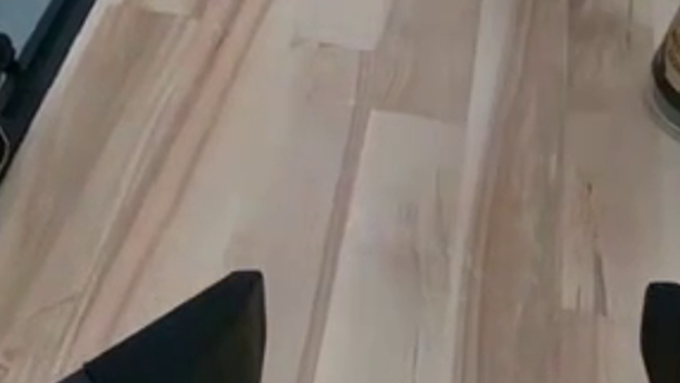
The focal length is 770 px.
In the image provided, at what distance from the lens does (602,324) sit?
292 millimetres

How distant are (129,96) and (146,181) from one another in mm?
47

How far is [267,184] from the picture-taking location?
322mm

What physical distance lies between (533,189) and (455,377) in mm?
92

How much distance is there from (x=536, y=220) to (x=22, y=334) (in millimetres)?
202

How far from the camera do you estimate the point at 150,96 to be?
34.6 cm

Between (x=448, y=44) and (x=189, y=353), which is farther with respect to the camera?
(x=448, y=44)

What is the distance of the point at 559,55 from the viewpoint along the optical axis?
36.8cm

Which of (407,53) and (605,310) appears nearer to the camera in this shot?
(605,310)

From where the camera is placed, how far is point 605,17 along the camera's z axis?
38.4 cm

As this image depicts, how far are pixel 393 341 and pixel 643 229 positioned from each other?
118mm

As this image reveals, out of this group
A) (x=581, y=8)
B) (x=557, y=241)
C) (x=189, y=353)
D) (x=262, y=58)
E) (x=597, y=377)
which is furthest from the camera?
(x=581, y=8)

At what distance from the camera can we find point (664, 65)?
33.1cm

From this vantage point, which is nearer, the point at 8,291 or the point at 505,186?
the point at 8,291

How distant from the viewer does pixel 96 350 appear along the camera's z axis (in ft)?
0.92

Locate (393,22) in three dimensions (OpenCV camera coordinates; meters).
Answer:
(0.027, -0.083, 0.376)

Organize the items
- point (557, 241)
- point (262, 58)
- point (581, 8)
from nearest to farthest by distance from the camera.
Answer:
point (557, 241), point (262, 58), point (581, 8)

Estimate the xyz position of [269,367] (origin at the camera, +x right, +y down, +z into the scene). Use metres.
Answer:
(-0.025, 0.063, 0.279)

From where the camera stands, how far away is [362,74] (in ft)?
1.17

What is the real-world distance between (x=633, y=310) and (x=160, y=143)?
0.20 meters

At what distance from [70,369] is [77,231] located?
0.06m

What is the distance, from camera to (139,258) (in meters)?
0.30

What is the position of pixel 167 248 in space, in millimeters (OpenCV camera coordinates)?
(-67, 22, 305)
